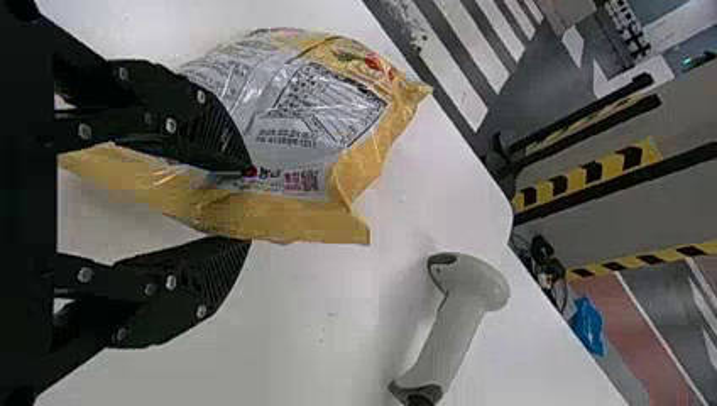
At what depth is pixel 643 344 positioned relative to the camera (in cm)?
308.8

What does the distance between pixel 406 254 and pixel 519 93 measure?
3337 millimetres

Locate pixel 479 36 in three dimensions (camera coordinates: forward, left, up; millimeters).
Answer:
(3123, -983, 1412)

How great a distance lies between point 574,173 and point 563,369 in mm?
1765

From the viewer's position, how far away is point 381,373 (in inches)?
12.79

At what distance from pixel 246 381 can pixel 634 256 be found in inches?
99.36

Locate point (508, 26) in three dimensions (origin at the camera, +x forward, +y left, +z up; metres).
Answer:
(3.838, -1.512, 1.845)

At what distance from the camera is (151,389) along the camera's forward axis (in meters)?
0.218

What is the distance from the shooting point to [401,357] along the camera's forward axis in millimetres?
344

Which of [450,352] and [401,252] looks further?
[401,252]

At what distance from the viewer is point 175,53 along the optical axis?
305 millimetres

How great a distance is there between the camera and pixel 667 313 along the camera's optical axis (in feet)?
13.017

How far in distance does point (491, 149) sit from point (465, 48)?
3.004 ft

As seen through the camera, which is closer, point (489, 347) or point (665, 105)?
point (489, 347)

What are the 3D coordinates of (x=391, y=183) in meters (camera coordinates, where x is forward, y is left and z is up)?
(0.423, -0.031, 0.021)

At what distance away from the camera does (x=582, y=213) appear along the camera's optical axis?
2155 millimetres

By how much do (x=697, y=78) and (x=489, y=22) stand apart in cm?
184.1

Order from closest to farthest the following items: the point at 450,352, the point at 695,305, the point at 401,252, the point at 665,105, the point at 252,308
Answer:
1. the point at 252,308
2. the point at 450,352
3. the point at 401,252
4. the point at 665,105
5. the point at 695,305

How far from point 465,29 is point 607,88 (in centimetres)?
449.2

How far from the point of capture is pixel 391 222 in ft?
1.311

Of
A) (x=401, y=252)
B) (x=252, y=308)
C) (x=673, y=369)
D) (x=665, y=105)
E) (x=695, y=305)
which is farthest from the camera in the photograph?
(x=695, y=305)

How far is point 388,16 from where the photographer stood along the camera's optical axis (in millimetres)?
2166

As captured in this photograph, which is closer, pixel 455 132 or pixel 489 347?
pixel 489 347
